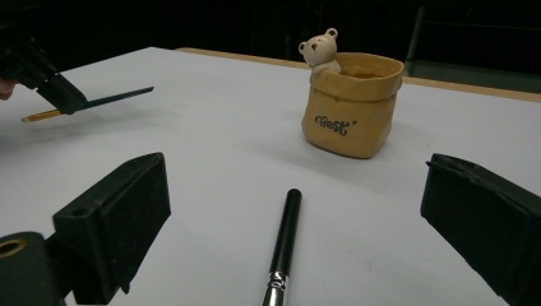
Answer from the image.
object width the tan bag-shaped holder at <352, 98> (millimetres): 72
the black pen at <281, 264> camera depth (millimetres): 156
